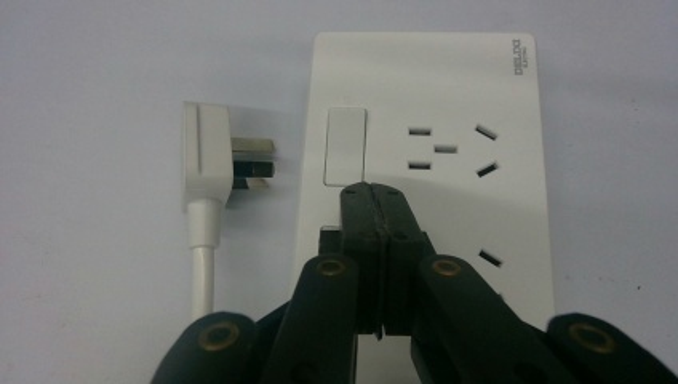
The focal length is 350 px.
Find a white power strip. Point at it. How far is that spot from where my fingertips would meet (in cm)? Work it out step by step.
Where the fingertips would meet: pixel (365, 212), depth ~ 11.2 cm
White power strip: pixel (424, 120), depth ~ 12.6 cm
Forward = object depth - fingertip depth = 12.6 - 11.2 = 1.4 cm
Right of the fingertips ~ 2.2 cm
Down from the fingertips ~ -3.2 cm
Distance = sqrt(forward**2 + right**2 + down**2) = sqrt(1.4**2 + 2.2**2 + (-3.2)**2) = 4.1 cm
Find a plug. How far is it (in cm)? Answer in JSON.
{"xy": [218, 173], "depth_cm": 11.8}
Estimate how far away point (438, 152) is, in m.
0.123
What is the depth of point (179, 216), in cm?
14.9
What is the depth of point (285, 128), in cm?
15.5
